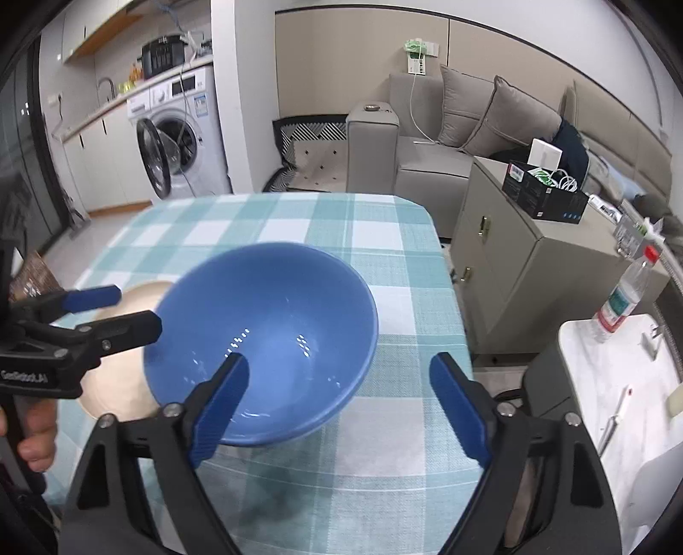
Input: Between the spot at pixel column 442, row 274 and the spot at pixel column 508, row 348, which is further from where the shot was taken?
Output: spot at pixel column 508, row 348
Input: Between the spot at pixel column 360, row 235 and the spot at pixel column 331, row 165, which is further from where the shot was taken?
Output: spot at pixel column 331, row 165
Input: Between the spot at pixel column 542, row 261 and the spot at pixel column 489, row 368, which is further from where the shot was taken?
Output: spot at pixel column 489, row 368
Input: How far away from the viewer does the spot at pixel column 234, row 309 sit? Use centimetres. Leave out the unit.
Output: 22.7
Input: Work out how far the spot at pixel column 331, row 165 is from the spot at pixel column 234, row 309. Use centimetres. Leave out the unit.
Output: 168.5
